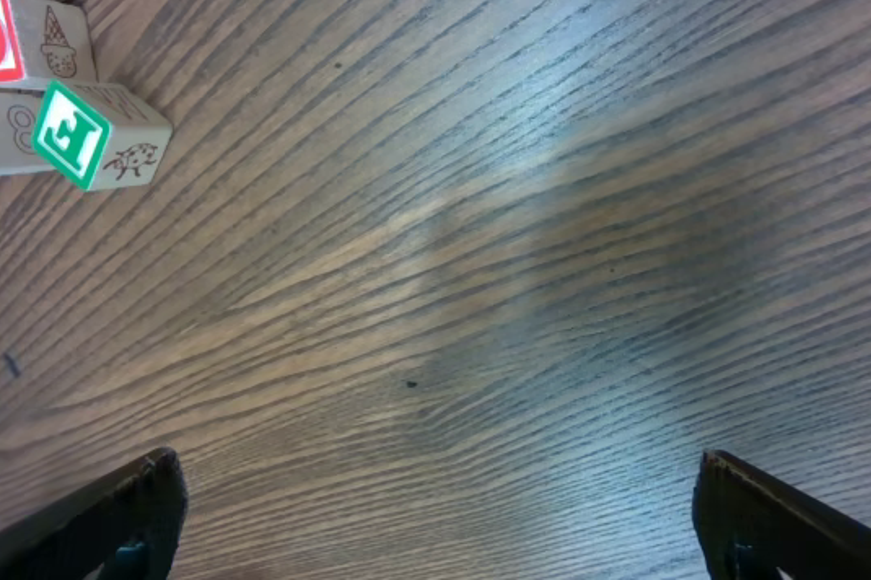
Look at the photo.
Question: Please give the horizontal and the vertical move that line up the jaws with the red-faced cube @ (20, 33).
(A) 14.7 centimeters to the right / 7.5 centimeters down
(B) 14.7 centimeters to the left / 7.5 centimeters down
(C) 14.7 centimeters to the right / 7.5 centimeters up
(D) 14.7 centimeters to the left / 7.5 centimeters up
Answer: (D) 14.7 centimeters to the left / 7.5 centimeters up

Question: How far past the fingertips, in the pointing direction, is the red-faced cube @ (20, 33)?
(A) 26.2 centimeters
(B) 13.1 centimeters
Answer: (B) 13.1 centimeters

